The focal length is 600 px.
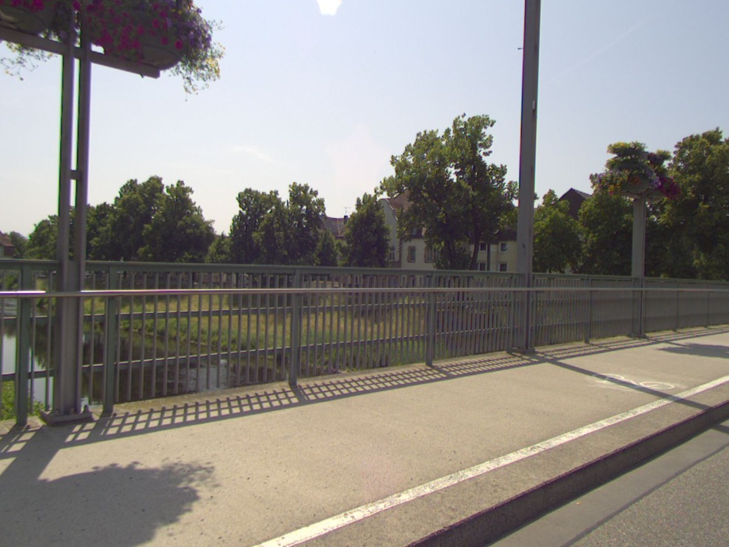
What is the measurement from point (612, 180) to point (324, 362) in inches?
354

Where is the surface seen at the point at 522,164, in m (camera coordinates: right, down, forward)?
(2.62, -1.76, 10.26)

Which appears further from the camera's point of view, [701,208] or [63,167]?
[701,208]

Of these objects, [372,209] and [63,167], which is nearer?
[63,167]

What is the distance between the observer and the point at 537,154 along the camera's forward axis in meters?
10.3

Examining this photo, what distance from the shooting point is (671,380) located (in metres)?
8.06

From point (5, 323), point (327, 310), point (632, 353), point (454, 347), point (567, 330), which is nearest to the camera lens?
point (5, 323)

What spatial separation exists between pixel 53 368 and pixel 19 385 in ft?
94.4

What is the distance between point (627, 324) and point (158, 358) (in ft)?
35.1

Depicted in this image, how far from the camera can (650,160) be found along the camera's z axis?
534 inches

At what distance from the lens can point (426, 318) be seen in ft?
27.5

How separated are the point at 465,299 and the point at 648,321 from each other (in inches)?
281

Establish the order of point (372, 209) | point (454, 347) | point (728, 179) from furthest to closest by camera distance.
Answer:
point (372, 209) > point (728, 179) > point (454, 347)

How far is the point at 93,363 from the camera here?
5.04 m

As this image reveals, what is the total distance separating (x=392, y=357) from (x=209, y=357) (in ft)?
8.83

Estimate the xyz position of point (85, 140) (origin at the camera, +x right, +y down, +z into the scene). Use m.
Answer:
(-2.34, -1.07, 4.91)

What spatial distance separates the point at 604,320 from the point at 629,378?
462 centimetres

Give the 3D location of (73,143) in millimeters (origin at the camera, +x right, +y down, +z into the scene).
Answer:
(-2414, -1037, 4848)

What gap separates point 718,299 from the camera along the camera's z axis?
58.4 feet

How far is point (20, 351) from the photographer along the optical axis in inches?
181

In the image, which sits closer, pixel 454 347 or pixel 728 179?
pixel 454 347

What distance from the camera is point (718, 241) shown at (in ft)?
181

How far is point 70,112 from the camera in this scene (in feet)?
15.8
